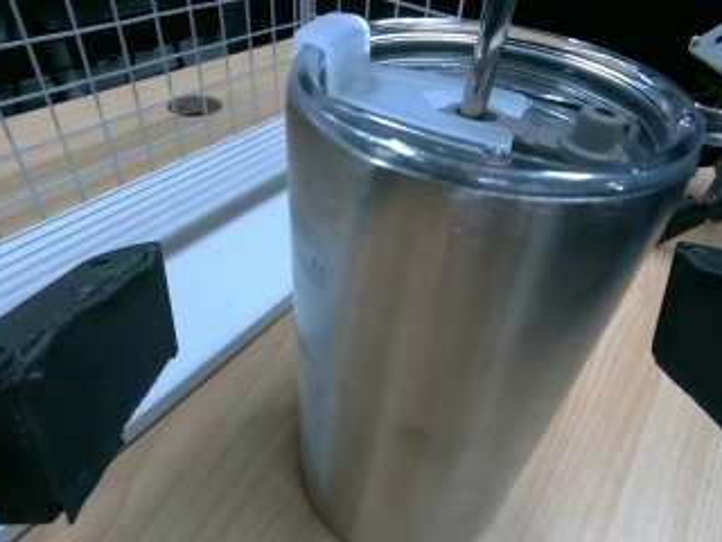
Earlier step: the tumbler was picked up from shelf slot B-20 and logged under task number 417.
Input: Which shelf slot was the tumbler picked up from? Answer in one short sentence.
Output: The tumbler was picked up from shelf slot B-20.
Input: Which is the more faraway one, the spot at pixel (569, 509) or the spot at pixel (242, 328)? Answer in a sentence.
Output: The more distant is the spot at pixel (242, 328).
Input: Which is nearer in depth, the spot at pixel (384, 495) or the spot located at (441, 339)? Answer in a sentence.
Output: That would be the spot located at (441, 339).
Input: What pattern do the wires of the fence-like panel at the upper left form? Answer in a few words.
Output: A grid of rectangular openings
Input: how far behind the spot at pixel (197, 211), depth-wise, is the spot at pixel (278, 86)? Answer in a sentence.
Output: The spot at pixel (278, 86) sits 7.5 in further back.
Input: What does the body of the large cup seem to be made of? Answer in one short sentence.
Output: The body of the cup seems to be made of stainless steel.
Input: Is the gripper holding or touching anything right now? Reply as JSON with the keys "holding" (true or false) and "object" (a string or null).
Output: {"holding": false, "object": null}
